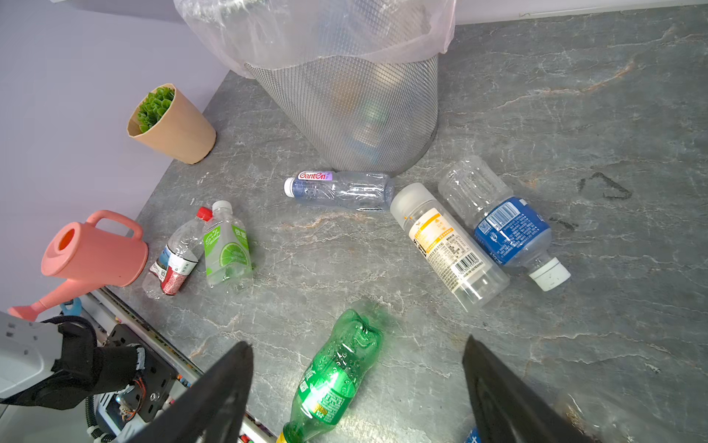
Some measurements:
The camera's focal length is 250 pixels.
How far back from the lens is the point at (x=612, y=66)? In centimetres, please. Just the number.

35.3

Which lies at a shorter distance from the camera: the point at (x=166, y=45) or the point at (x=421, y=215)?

point at (x=421, y=215)

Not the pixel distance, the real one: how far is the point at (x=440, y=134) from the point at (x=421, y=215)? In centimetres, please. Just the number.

17.1

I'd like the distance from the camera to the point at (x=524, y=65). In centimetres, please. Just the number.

40.3

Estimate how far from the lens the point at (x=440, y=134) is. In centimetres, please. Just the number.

40.8

